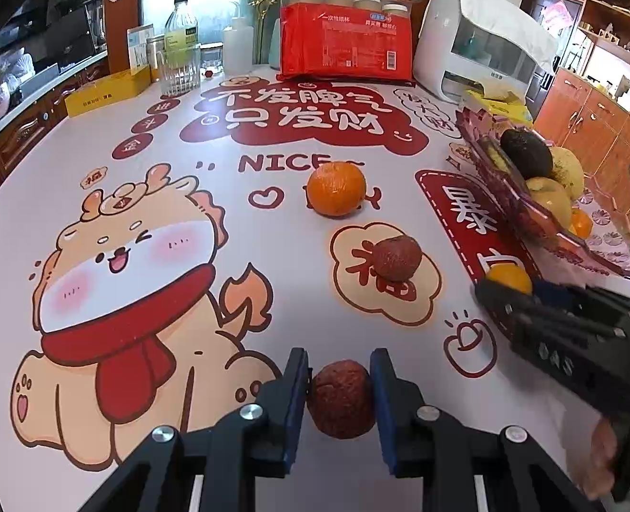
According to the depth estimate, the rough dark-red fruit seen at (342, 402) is 9.5 cm from the camera.
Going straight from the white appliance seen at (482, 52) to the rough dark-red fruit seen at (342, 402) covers 66.9 cm.
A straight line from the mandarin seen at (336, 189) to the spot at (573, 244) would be 18.3 cm long.
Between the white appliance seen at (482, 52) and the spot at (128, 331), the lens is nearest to the spot at (128, 331).
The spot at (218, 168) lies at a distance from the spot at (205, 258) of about 11.4 cm.
